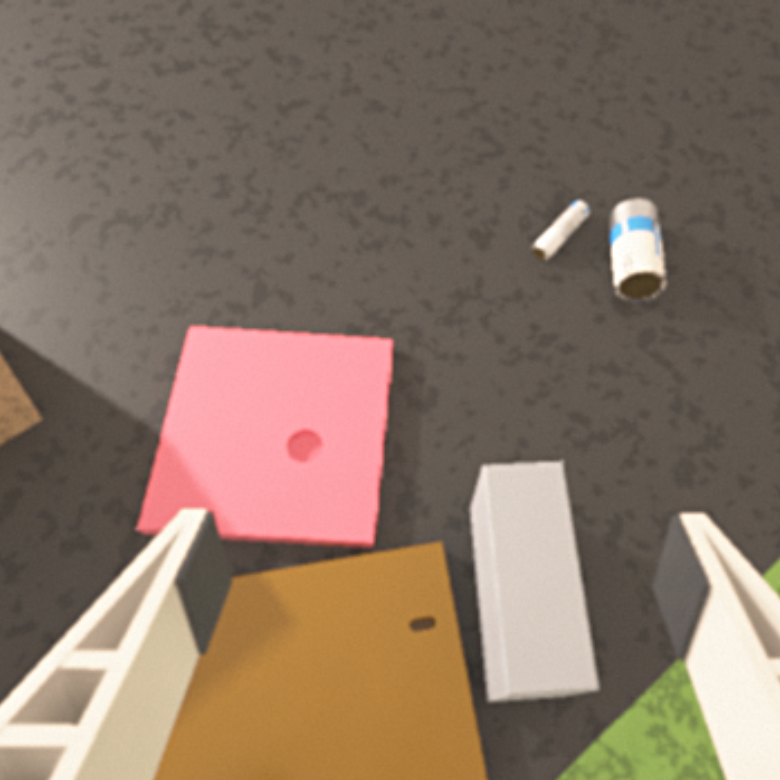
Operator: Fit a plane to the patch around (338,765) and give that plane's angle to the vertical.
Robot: ~90 degrees
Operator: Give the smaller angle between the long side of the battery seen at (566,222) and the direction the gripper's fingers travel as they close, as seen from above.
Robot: ~53 degrees
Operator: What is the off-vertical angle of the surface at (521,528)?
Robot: ~90 degrees
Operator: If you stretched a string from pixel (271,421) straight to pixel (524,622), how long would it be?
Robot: ~15.4 centimeters
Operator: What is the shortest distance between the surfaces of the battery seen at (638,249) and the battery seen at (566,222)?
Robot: ~1.4 centimeters
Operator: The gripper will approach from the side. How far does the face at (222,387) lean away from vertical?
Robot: ~90 degrees
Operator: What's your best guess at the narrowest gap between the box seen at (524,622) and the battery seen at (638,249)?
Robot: ~13.1 centimeters
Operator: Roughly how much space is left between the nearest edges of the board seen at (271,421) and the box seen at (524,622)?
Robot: ~4.4 centimeters
